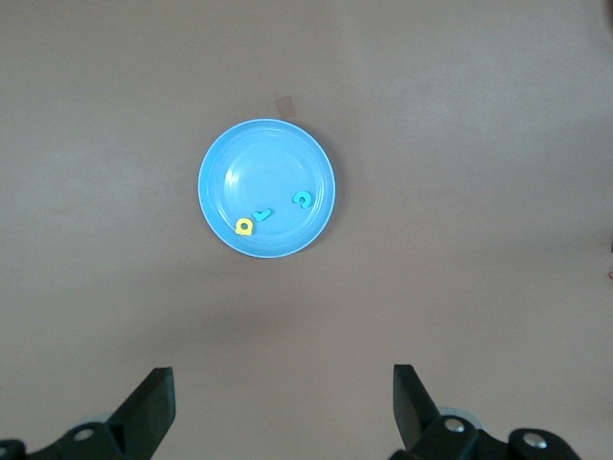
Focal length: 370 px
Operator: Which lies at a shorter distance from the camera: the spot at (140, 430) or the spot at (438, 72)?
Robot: spot at (140, 430)
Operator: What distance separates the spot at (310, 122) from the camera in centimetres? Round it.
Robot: 53
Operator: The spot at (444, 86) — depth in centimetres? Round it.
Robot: 51
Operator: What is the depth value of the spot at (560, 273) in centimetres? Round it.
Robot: 54
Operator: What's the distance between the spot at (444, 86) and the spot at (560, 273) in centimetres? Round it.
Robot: 32
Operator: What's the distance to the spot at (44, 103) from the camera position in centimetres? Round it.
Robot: 55
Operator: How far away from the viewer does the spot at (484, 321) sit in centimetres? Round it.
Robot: 56
